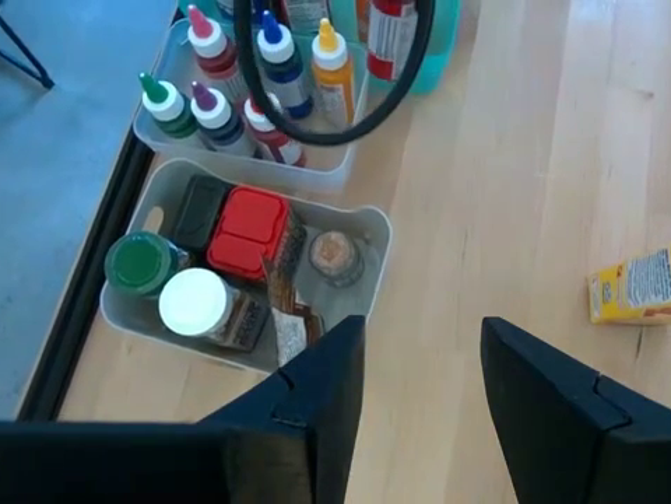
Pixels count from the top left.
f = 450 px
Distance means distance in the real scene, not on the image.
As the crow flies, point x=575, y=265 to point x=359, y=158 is 8.8 in.
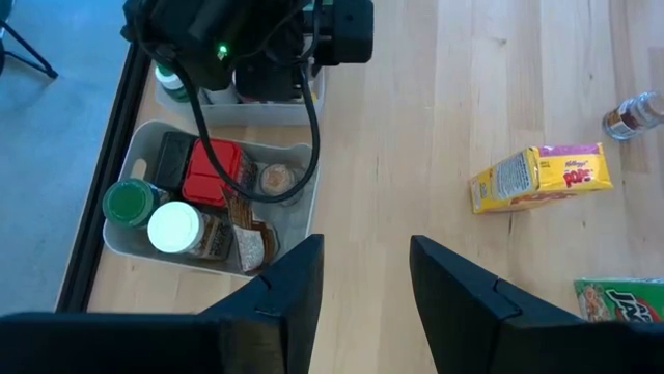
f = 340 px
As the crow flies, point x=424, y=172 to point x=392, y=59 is 6.3 in.
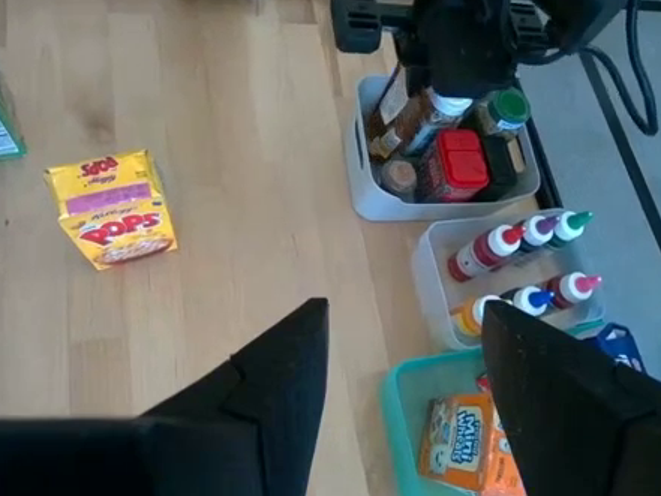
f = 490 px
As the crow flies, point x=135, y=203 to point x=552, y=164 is 66.8 in.
